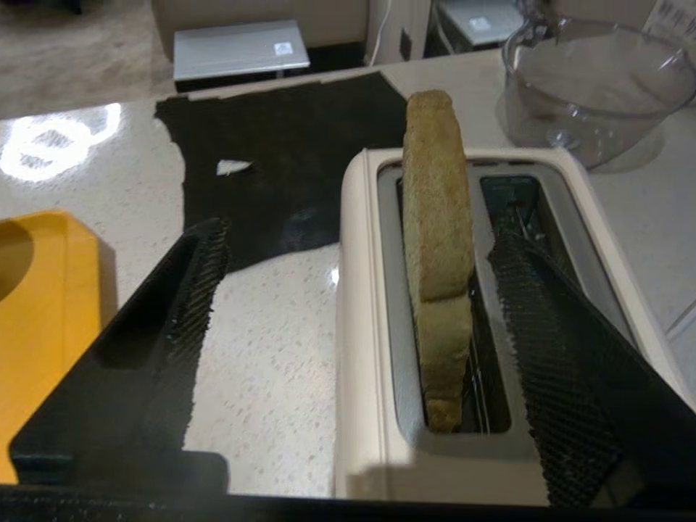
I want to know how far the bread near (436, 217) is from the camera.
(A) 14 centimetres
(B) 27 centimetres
A
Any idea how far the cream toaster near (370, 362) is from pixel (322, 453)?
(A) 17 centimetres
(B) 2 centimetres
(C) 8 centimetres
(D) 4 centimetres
A
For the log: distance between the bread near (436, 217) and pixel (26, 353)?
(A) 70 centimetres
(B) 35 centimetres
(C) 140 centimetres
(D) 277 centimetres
B
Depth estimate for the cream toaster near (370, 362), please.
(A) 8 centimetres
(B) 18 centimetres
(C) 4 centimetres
B
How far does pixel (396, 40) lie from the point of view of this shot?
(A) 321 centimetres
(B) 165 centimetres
B
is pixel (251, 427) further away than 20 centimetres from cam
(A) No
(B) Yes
B
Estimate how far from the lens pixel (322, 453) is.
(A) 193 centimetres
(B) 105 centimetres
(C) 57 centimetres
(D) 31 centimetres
D
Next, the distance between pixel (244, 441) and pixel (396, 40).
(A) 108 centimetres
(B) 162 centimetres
B
